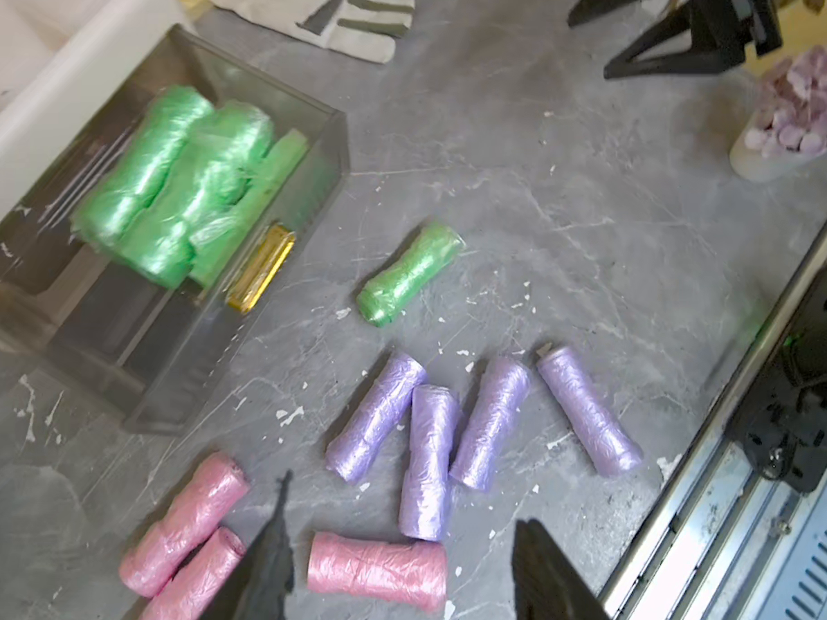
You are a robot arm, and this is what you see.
1. Lateral offset, tool tip to the pink roll near (218, 487)? Reply in plain English.
0.138m to the left, roughly.
2. Which direction, left or right, aligns the end effector with the lilac roll near (614, 452)? Reply in plain English.
Pretty sure it's right.
3. how far left or right do the fingers have to go to be in line with the green roll near (384, 297)
Reply in plain English.
0.009m to the left.
4. How much approach distance remains between the fingertips and the pink roll near (218, 487)? Reply in plain English.
It's 0.194m.
